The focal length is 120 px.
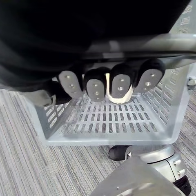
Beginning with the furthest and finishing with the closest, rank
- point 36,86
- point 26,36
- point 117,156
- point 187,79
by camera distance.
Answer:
point 117,156, point 187,79, point 36,86, point 26,36

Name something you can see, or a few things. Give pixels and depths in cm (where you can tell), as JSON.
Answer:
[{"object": "grey slatted basket", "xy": [110, 120]}, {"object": "basket handle", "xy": [179, 40], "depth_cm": 6.3}]

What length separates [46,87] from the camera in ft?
0.283

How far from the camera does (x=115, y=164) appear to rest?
0.537 meters

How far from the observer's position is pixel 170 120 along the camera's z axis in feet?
0.795

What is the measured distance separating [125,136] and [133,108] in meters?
0.088

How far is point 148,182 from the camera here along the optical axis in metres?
0.154

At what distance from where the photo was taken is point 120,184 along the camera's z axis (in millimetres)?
169

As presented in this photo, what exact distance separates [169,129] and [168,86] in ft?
0.279

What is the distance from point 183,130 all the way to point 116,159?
0.993 ft

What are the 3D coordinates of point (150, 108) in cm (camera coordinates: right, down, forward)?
(12.5, 2.6, 29.1)

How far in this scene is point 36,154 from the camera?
596mm

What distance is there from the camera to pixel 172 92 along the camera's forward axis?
0.731 ft

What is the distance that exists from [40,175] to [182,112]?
63.7 centimetres

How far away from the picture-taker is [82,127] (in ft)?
0.885

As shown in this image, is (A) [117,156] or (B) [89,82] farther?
(A) [117,156]

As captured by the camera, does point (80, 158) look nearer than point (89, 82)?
No

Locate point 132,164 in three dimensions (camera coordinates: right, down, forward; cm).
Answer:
(6.6, 12.7, 23.0)
